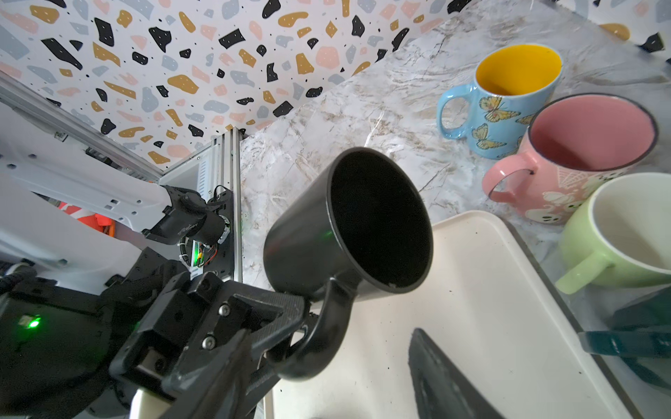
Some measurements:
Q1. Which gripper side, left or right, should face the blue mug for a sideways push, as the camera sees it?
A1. right

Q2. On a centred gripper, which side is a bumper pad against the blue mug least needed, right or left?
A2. left

